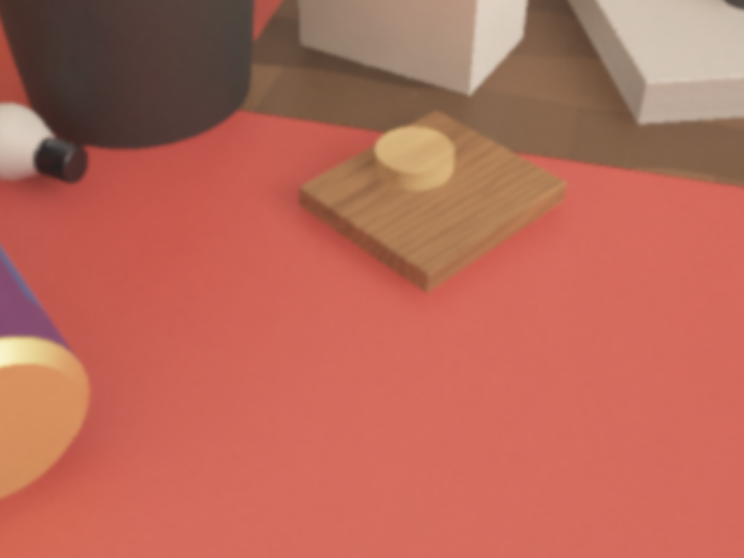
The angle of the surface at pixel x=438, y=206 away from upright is 90 degrees.
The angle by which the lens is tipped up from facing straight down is 48 degrees.
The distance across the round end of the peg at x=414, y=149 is 2.7 centimeters.
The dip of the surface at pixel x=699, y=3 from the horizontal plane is 0 degrees.
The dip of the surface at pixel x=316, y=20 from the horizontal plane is 90 degrees.
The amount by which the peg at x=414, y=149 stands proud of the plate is 0.7 centimeters.
